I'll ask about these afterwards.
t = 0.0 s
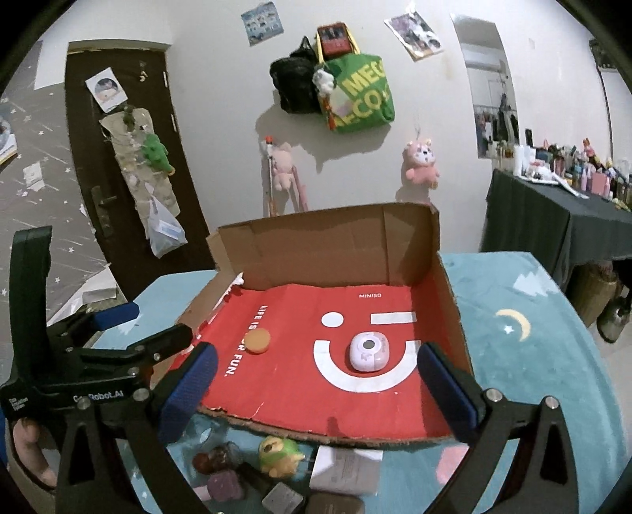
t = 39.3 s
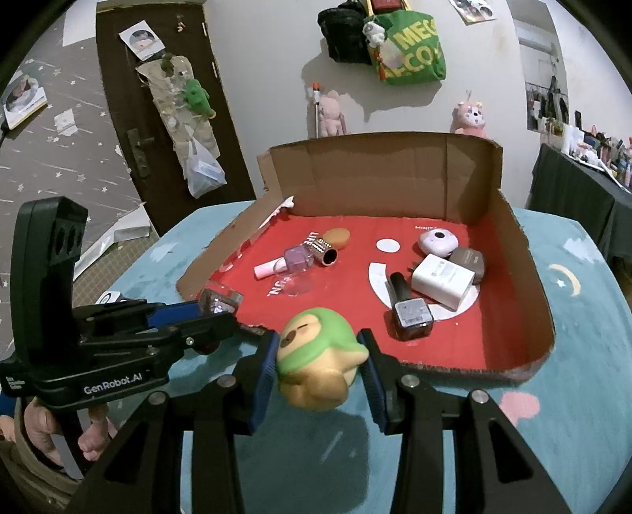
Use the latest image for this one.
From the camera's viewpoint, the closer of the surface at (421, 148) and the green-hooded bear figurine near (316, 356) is the green-hooded bear figurine near (316, 356).
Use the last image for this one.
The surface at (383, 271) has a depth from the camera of 0.278 metres.
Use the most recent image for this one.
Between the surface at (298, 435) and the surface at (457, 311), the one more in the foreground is the surface at (298, 435).
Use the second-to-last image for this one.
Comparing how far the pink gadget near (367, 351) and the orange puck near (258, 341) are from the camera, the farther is the orange puck.
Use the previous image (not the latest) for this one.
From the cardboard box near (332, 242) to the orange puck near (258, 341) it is 0.182 metres.
